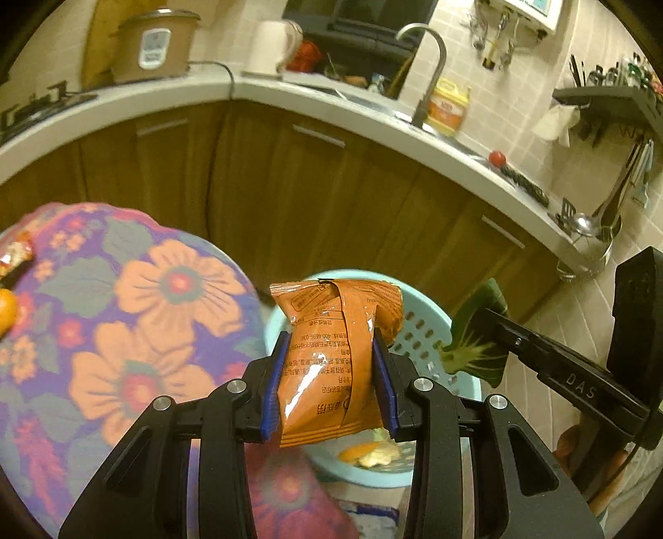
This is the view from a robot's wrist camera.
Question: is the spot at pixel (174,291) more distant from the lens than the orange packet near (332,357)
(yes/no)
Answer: yes

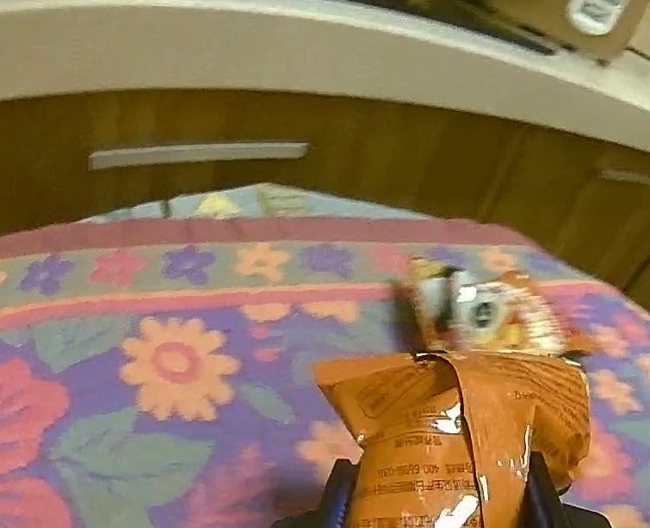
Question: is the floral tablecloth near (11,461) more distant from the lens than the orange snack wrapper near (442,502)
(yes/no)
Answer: yes

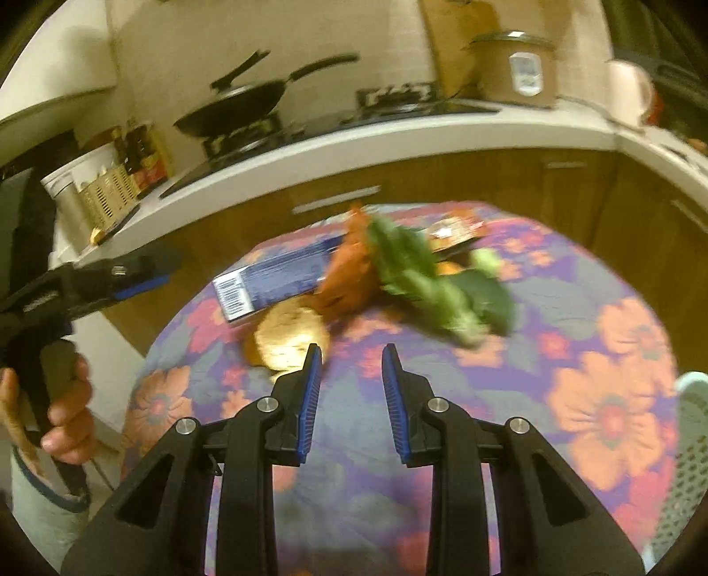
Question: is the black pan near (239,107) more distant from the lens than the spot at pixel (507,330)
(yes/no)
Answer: yes

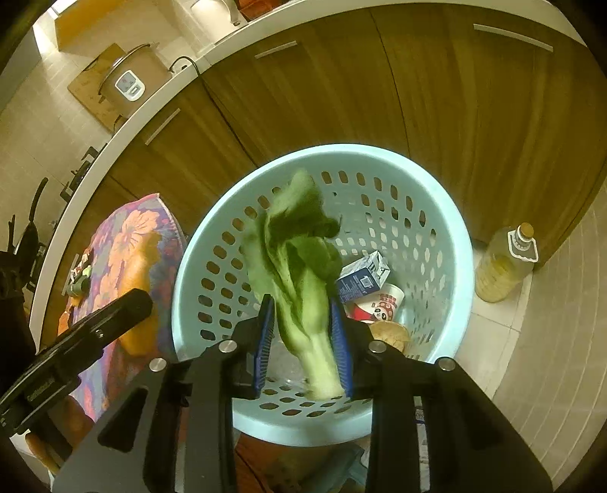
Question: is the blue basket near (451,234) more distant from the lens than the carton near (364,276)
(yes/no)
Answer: no

